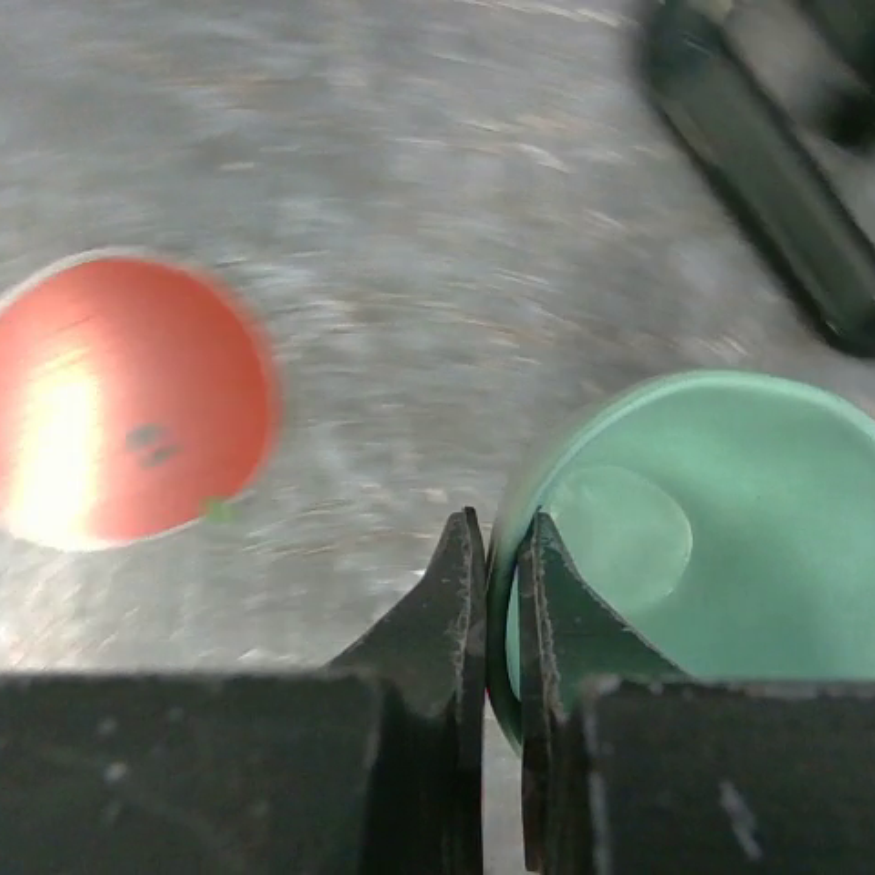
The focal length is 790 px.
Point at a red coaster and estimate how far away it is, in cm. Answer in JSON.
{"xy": [113, 411], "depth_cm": 21.8}
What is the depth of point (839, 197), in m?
0.230
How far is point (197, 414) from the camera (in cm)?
22.2
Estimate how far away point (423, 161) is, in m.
0.228
